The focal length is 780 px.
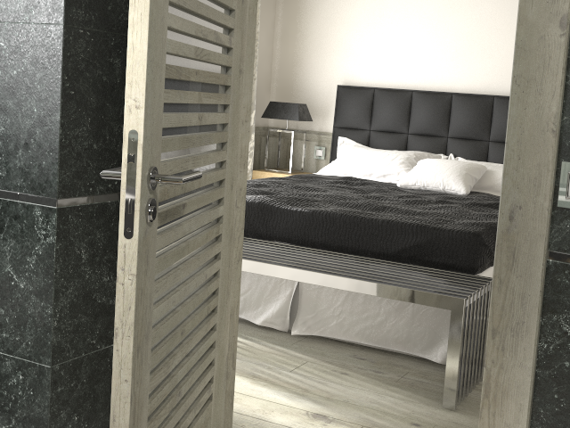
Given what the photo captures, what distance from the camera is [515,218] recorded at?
2221 millimetres

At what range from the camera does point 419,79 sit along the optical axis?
24.2 ft

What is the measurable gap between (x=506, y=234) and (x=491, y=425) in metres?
0.58

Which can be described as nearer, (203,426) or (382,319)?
(203,426)

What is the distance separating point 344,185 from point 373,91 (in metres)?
1.61

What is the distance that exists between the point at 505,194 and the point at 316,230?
103 inches

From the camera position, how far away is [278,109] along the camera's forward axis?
7676mm

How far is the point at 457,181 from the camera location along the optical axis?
6.23 m

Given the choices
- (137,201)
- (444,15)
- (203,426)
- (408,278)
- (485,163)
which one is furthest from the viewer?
(444,15)

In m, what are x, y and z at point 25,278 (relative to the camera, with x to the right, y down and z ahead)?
(-0.85, 0.21, 2.65)

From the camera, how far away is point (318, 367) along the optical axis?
4310 millimetres

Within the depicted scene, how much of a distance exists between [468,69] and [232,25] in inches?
192

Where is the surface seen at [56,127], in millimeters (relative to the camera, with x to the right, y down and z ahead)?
(-720, -277, 2522)

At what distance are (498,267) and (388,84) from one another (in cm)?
549

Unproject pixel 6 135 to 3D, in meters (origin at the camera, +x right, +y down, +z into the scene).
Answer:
(-0.91, -0.26, 2.63)

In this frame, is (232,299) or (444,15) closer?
(232,299)

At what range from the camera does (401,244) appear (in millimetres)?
4520

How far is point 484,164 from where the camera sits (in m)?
6.64

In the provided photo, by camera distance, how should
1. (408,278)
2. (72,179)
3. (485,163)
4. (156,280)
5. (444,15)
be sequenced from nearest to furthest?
(156,280), (72,179), (408,278), (485,163), (444,15)

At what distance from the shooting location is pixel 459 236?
4361mm

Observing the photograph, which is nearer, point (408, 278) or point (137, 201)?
point (137, 201)

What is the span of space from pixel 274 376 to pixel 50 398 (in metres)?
1.67

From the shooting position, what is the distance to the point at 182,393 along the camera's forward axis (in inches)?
98.3
